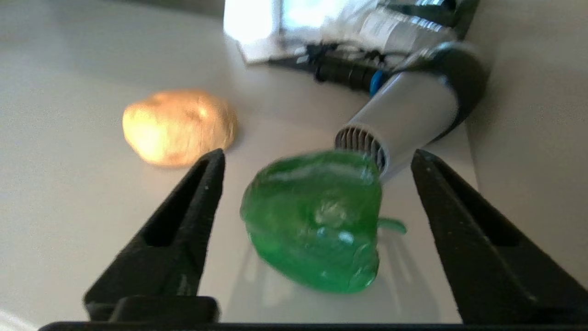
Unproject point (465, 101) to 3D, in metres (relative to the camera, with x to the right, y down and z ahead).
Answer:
(0.159, -0.061, 0.277)

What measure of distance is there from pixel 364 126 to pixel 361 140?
12mm

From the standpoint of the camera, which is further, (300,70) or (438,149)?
(300,70)

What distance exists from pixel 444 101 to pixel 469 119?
0.273 feet

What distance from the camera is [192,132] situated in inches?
9.32

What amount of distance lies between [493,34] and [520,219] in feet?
0.814

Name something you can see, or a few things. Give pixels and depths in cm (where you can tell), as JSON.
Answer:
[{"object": "grey hair dryer", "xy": [404, 115], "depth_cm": 24.5}, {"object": "green bell pepper", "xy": [317, 221]}]

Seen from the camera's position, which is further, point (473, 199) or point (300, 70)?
point (300, 70)

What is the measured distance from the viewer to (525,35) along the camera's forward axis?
0.875ft

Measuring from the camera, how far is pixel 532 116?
221mm

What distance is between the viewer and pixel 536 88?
226 millimetres

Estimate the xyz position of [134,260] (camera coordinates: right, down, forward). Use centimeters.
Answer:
(-3.9, 2.2, 7.0)

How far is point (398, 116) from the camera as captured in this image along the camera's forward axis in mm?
244

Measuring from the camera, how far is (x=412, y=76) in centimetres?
27.2

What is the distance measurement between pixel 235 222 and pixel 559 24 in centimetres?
28.8

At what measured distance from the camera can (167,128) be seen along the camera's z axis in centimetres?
23.0

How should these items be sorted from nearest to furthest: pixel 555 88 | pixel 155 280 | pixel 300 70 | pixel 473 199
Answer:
pixel 155 280 < pixel 473 199 < pixel 555 88 < pixel 300 70

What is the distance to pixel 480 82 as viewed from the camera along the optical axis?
11.46 inches
